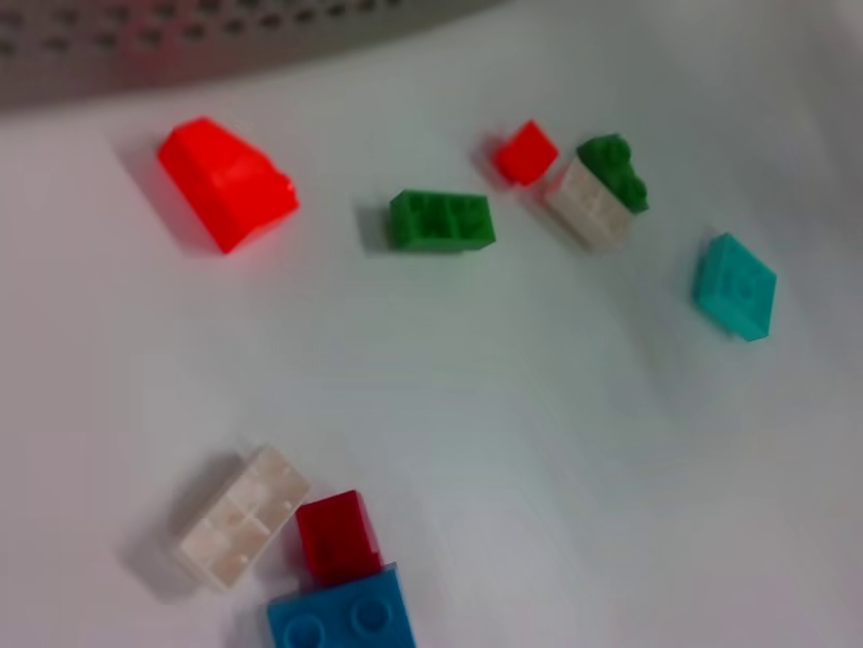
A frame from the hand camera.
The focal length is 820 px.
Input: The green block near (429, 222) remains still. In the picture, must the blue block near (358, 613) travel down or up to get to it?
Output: up
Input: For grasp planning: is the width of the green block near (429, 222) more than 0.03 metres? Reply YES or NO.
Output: NO
